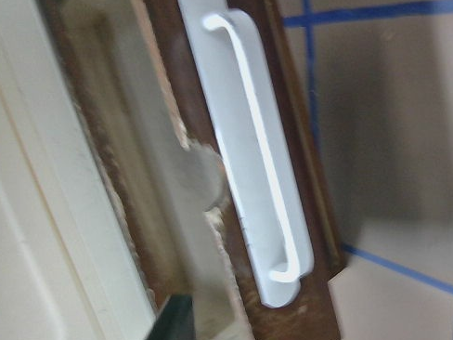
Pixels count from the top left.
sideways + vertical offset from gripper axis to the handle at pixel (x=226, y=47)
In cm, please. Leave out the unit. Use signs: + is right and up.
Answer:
[-5.1, 10.2]
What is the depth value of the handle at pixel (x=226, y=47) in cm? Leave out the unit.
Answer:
25.1
